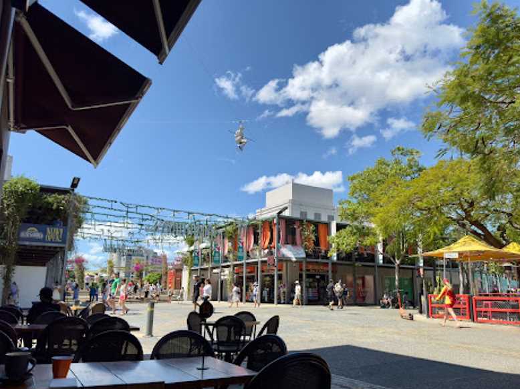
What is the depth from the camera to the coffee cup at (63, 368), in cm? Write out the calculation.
Edges: (62, 355), (62, 378)
True span across the line of sight ≈ 14.4 cm
Apparent span = 378 − 355 = 23 px
Focal length ≈ 420 px
Depth = focal length × true span ÷ apparent span = 420 × 14.4 ÷ 23 = 263.0 cm
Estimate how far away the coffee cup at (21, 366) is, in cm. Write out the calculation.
Edges: (4, 364), (35, 364)
True span across the line of sight ≈ 17.9 cm
Apparent span = 35 − 4 = 31 px
Depth = focal length × true span ÷ apparent span = 420 × 17.9 ÷ 31 = 242.5 cm
